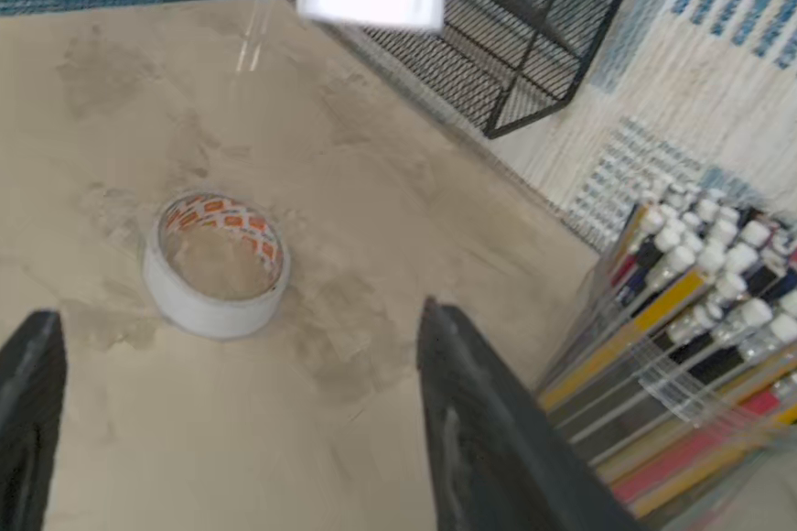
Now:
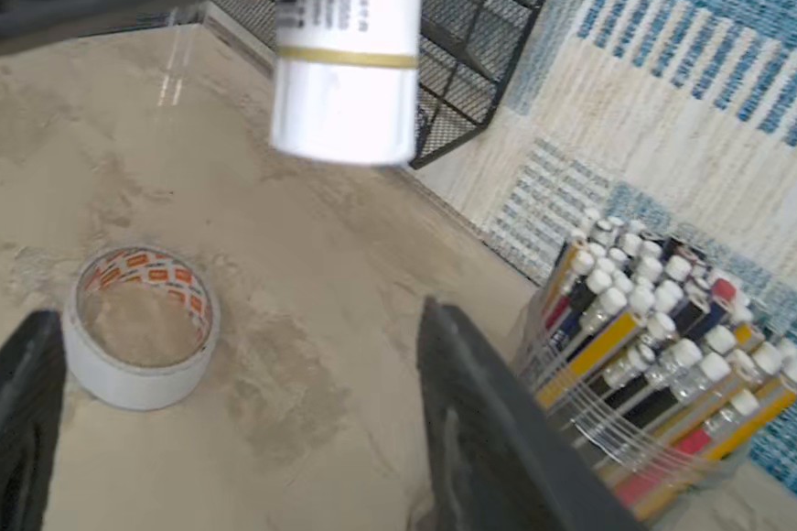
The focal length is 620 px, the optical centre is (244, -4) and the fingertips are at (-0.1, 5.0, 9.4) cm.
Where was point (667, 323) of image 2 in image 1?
[738, 283]
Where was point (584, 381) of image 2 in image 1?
[648, 336]
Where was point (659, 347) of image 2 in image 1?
[727, 306]
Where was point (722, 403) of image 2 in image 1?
[793, 366]
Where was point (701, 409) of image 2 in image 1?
[770, 370]
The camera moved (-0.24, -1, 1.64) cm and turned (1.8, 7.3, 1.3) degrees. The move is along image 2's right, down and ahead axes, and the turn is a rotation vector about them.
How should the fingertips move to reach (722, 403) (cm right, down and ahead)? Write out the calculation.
Same point in image 1: (793, 366)
Lens distortion: small
With the camera's turn undone = (793, 366) rotated by (-1.8, -7.3, -1.3) degrees = (681, 345)
Disparity in y = 345 - 403 = -58 px
Pixels from centre = 345 - (-4) = 349 px
Depth = (focal length × move down - pixels from centre × move ahead) / disparity = (620 × (-1) - 349 × 1.64) / (-58) = (-620 - 572.36) / (-58) = -1192.36 / (-58) = 20.6 cm
Right of the camera ≈ 16.0 cm
Down from the camera ≈ 12.7 cm
Offset = (right, down, depth) - fingertips = (16.0, 12.7, 20.6) - (-0.1, 5.0, 9.4) = (16.1, 7.7, 11.2) cm
Would closing now pinch that exact spot? no
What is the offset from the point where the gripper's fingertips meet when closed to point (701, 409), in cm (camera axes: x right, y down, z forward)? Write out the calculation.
Same point in image 1: (770, 370)
Lens distortion: small
With the camera's turn undone = (770, 370) rotated by (-1.8, -7.3, -1.3) degrees = (662, 350)
Disparity in y = 350 - 409 = -59 px
Pixels from centre = 350 - (-4) = 354 px
Depth = (focal length × move down - pixels from centre × move ahead) / disparity = (620 × (-1) - 354 × 1.64) / (-59) = (-620 - 580.56) / (-59) = -1200.56 / (-59) = 20.3 cm
Right of the camera ≈ 15.0 cm
Down from the camera ≈ 12.7 cm
Offset = (right, down, depth) - fingertips = (15.0, 12.7, 20.3) - (-0.1, 5.0, 9.4) = (15.1, 7.7, 10.9) cm
Would closing now pinch that exact spot? no
